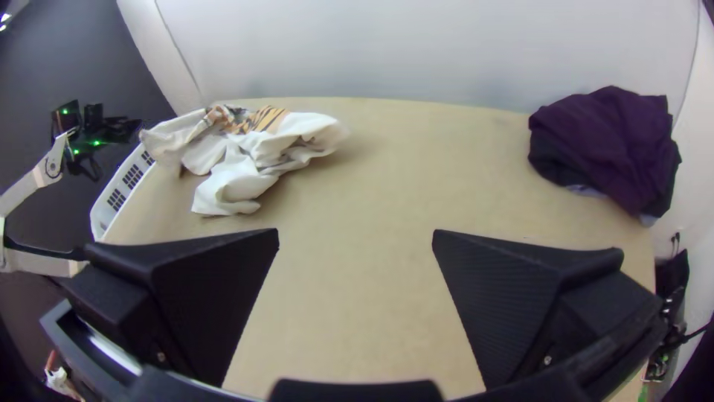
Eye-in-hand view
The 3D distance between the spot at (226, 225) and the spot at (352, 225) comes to 23.1 cm.
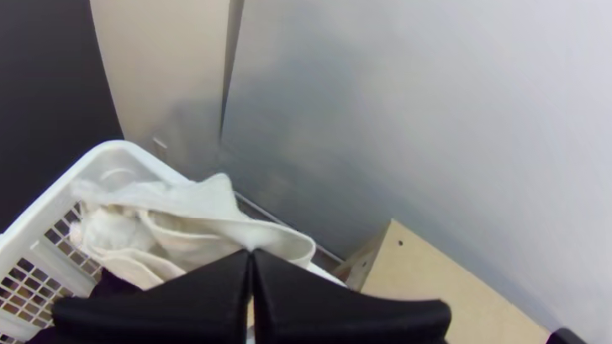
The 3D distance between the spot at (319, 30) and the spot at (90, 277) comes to 55.4 cm.
